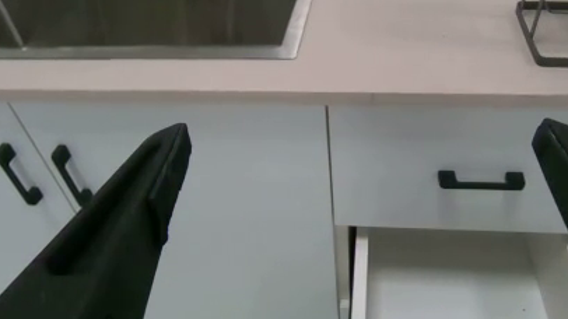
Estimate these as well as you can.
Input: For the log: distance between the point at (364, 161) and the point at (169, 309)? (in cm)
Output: Roughly 52.2 cm in a straight line.
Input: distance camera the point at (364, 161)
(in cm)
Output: Around 56.6 cm.
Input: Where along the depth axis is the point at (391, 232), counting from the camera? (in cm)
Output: That's 84.0 cm.
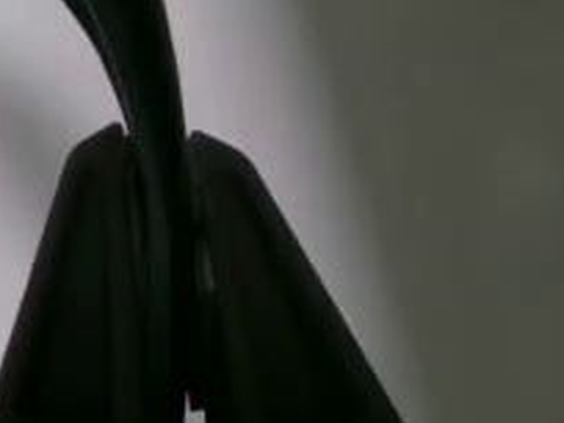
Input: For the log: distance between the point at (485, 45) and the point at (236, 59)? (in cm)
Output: Roughly 7.4 cm in a straight line.
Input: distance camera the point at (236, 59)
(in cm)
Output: Around 23.8 cm.
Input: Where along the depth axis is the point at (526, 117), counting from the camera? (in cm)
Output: That's 26.7 cm.
